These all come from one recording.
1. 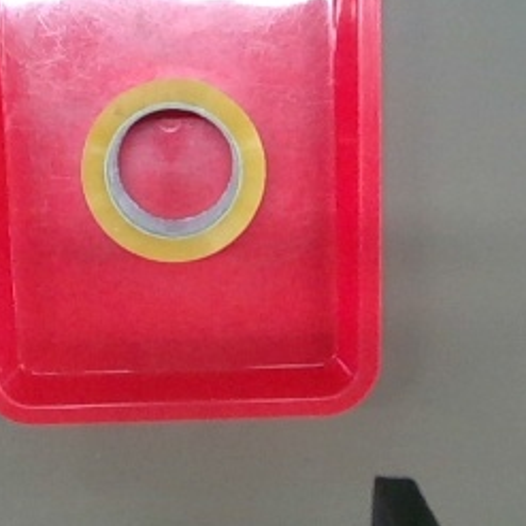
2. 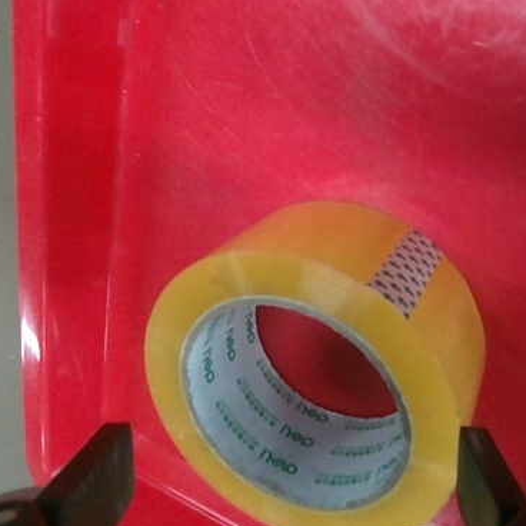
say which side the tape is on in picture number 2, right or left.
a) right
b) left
a
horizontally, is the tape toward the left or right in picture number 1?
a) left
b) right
a
